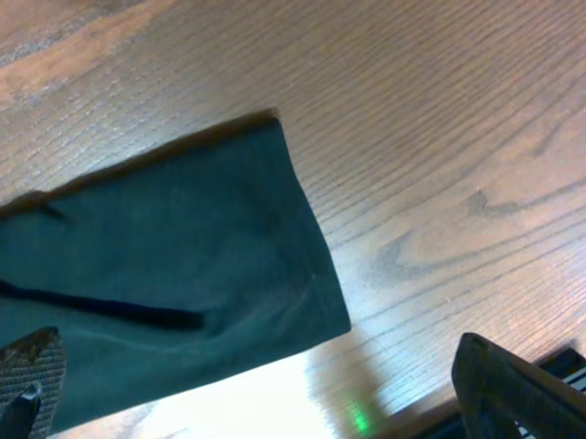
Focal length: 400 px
Of point (89, 234) and point (451, 140), the more remote from the camera is point (451, 140).
Of point (5, 282) and point (429, 292), the more remote from the camera is point (429, 292).
Of point (131, 332) and point (471, 216), the more remote from the camera is point (471, 216).
Between point (429, 292) and point (451, 140), the distance is 0.113 m.
